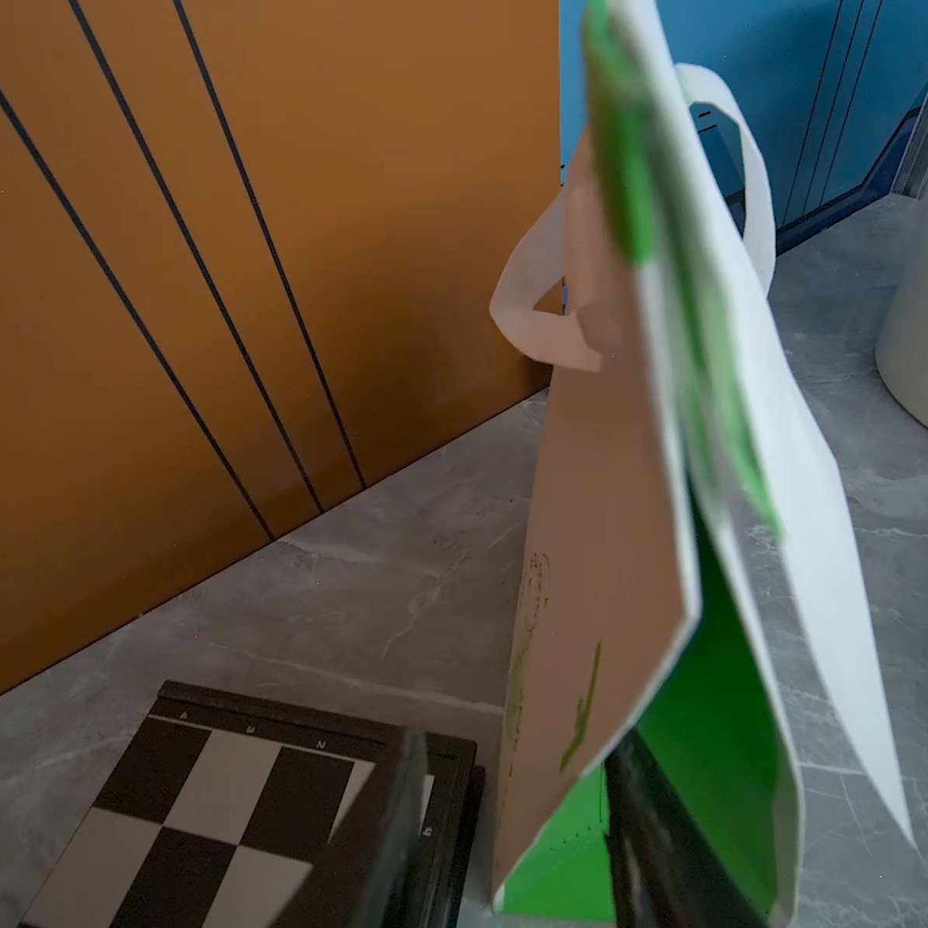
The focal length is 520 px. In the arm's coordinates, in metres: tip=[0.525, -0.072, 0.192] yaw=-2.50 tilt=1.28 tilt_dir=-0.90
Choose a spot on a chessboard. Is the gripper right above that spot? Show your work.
Chessboard: pixel (232, 787)
Spot straight below the gripper: (552, 915)
Gap right in the image ≈ -0.132 m
Gap up in the image ≈ 0.036 m
Image right, in the arm's axes = (cos(yaw), sin(yaw)) = (cos(-2.50), sin(-2.50)) = (-0.801, -0.598)
Image up, in the arm's axes = (-sin(yaw), cos(yaw)) = (0.598, -0.801)
Move = gap right * image right + gap up * image up = -0.132 * (-0.801, -0.598) + 0.036 * (0.598, -0.801) = (0.127, 0.050) m
Goal = tip + move = (0.525, -0.072) + (0.127, 0.050) = (0.652, -0.022) m
Length of the move = sqrt(0.127^2 + 0.050^2) = 0.136 m
Lined up (within 0.02 m)? 0.136 >= 0.02, so no
